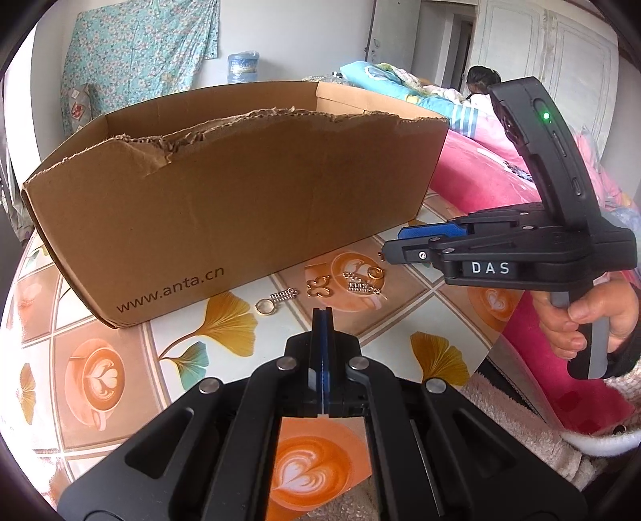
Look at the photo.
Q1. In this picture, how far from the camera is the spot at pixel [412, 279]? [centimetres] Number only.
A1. 18.2

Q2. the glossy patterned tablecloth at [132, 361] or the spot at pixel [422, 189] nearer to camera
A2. glossy patterned tablecloth at [132, 361]

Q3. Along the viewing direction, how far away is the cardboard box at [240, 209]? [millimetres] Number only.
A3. 121

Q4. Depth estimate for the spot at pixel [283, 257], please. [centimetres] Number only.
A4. 16.6

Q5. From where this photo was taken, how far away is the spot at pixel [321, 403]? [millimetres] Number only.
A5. 66

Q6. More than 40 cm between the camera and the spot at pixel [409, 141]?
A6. No.

